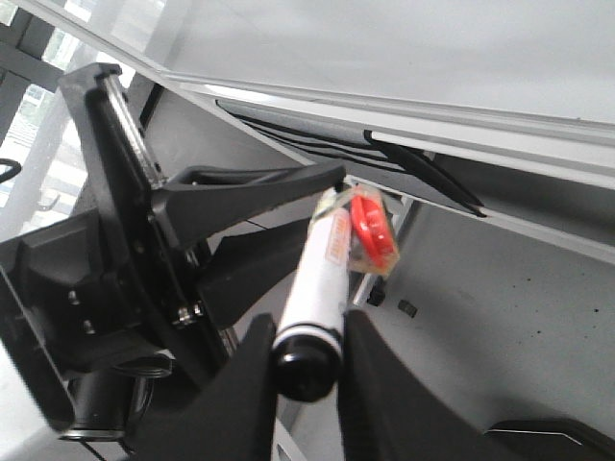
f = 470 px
Roughly how far is the spot at pixel (81, 351) from the spot at pixel (188, 65) in the actual scene?
(A) 30.7 centimetres
(B) 51.5 centimetres

B

I want to know how far the spot at pixel (374, 365) is from the camera.
(A) 4.8 centimetres
(B) 27.0 centimetres
(C) 15.2 centimetres
(D) 8.6 centimetres

D

Which one is closer up, the spot at pixel (187, 433) or the spot at pixel (151, 218)?
(A) the spot at pixel (151, 218)
(B) the spot at pixel (187, 433)

B

Would the spot at pixel (81, 351) be farther from the viewpoint than the spot at pixel (188, 65)?
(A) Yes
(B) No

B

need distance the spot at pixel (348, 395) to the spot at pixel (187, 433)
(A) 11.8 centimetres
(B) 5.6 centimetres
(C) 8.1 centimetres
(D) 3.8 centimetres

D

Please compute the straight-line distance between the spot at pixel (553, 349) and the spot at pixel (151, 218).
(A) 101.2 centimetres
(B) 159.9 centimetres

A

Camera-to-spot at pixel (348, 395) range?
(A) 4.9 centimetres
(B) 9.5 centimetres

B

